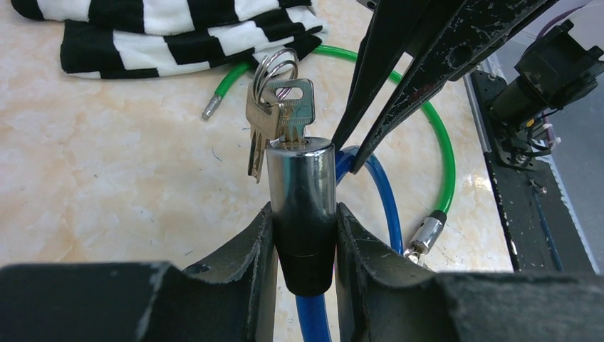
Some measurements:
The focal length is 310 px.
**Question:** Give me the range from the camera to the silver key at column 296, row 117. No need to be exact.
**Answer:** Roughly 11 cm.

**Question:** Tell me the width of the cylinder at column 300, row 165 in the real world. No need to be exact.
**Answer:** Roughly 2 cm.

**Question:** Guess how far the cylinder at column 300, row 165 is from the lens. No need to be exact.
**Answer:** Roughly 10 cm.

